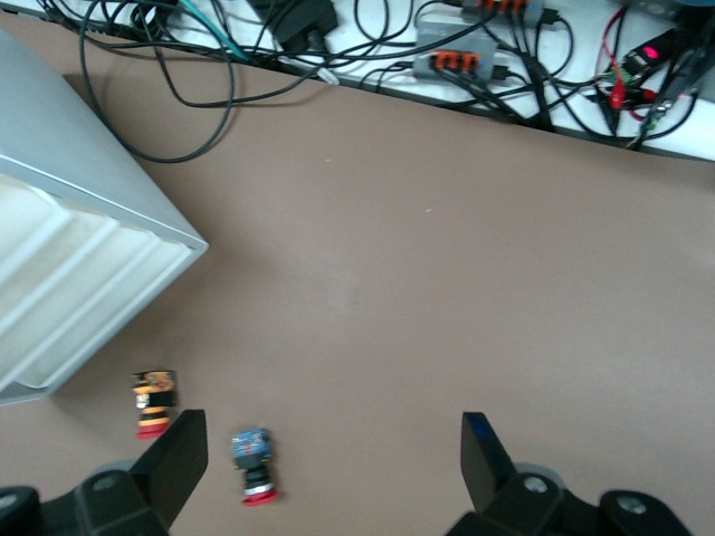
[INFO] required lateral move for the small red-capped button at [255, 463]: left
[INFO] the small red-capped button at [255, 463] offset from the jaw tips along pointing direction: 29.8 centimetres
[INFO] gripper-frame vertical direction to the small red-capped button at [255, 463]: down
